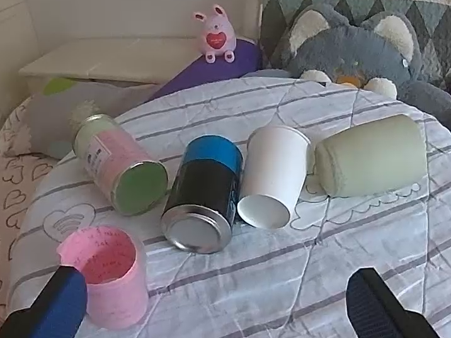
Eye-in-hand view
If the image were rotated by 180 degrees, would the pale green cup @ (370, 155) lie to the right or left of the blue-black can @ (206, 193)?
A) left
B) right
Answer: A)
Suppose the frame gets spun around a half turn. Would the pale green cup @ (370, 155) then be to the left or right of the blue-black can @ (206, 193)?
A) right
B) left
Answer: B)
